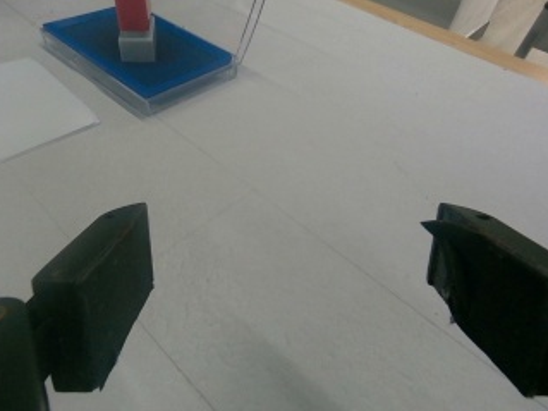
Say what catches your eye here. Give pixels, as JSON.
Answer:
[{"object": "red block", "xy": [133, 14]}]

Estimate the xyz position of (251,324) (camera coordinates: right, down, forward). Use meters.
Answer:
(-0.010, 0.051, 0.161)

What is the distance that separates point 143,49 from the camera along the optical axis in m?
0.258

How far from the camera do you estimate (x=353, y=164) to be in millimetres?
241

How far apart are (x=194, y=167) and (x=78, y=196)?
6.5 centimetres

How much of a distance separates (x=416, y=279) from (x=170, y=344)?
0.397 ft

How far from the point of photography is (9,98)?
240 mm

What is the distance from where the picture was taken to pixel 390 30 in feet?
1.299

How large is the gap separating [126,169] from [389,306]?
158mm

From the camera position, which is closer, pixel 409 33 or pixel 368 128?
pixel 368 128

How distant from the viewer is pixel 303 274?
18.1 centimetres

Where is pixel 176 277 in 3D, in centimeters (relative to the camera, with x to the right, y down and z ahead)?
(-4.5, 3.3, 17.0)

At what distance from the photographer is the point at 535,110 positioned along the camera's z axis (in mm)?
317

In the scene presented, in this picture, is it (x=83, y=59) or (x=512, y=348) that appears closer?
(x=512, y=348)

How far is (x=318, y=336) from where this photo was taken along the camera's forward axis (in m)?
0.162

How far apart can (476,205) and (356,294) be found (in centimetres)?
10.8

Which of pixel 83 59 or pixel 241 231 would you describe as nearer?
pixel 241 231

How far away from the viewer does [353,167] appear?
0.783 feet
